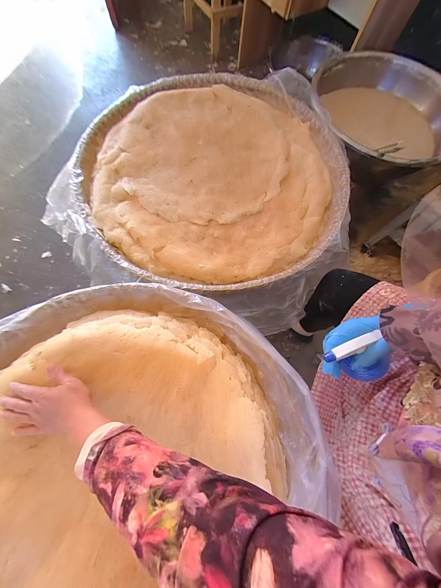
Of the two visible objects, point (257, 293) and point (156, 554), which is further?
point (257, 293)

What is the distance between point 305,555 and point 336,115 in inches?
50.69

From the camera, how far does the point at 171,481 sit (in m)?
0.214

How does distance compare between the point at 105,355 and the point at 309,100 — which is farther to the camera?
the point at 309,100

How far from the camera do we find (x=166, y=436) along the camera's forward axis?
379mm

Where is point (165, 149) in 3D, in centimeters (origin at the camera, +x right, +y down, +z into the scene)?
(-18.0, -47.4, 69.3)

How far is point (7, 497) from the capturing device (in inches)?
13.11

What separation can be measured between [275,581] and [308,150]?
86.6 cm

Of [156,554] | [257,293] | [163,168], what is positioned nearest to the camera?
[156,554]

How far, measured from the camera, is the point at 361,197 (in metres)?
1.126

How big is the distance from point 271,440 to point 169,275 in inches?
16.38

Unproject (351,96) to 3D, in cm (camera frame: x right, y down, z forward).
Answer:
(54.1, -81.7, 87.7)

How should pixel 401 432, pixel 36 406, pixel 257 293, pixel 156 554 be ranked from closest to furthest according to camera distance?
pixel 156 554 → pixel 401 432 → pixel 36 406 → pixel 257 293

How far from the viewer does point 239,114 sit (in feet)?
2.394

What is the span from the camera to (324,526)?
159mm

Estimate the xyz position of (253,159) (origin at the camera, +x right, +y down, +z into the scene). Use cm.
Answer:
(10.5, -42.6, 67.3)

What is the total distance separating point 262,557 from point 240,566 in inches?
0.62

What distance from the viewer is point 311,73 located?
1.265m

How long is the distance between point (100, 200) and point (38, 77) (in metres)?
1.903

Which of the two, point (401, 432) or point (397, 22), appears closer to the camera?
point (401, 432)

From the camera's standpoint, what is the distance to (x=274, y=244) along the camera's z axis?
1.866 ft

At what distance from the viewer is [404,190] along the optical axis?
3.678 ft

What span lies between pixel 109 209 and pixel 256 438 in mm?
646
